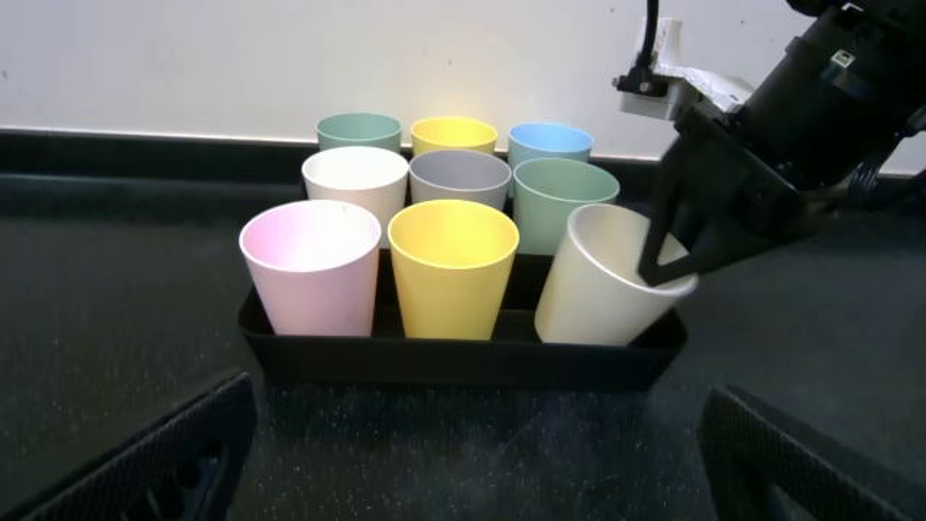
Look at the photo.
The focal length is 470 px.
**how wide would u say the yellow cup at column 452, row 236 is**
about 66 millimetres

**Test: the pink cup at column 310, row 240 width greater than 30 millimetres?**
yes

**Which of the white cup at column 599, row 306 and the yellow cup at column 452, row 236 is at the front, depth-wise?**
the white cup

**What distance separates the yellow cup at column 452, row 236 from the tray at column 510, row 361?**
about 93 millimetres

